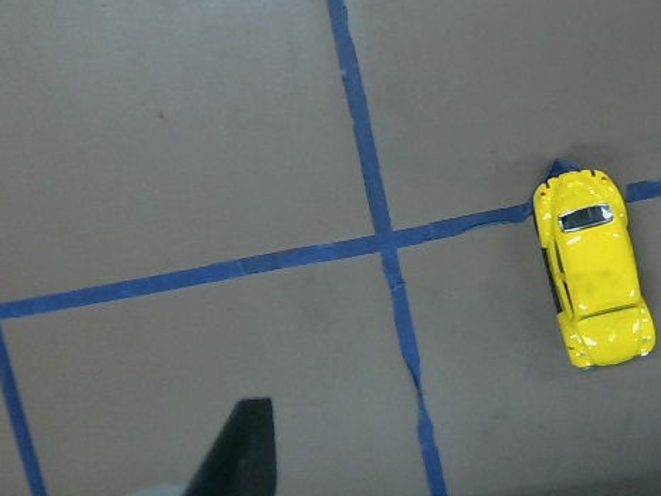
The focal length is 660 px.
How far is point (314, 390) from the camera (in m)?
0.383
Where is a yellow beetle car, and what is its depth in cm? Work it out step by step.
Pixel: (607, 329)
Opposite edges: (547, 272), (633, 251)
Size in pixels = sqrt((633 - 547)**2 + (272 - 251)**2) = 89 px
Actual size ~ 4.5 cm
Distance = focal length * actual size / size in pixels = 660 * 4.5 / 89 = 33.4 cm
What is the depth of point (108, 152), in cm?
37.4
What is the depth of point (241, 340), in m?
0.382
